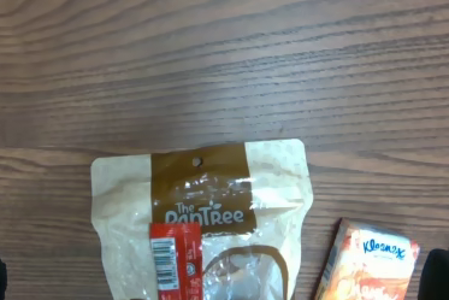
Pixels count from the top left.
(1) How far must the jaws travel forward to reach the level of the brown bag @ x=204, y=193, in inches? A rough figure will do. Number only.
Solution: 6
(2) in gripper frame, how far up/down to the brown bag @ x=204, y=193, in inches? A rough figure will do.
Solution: 3 down
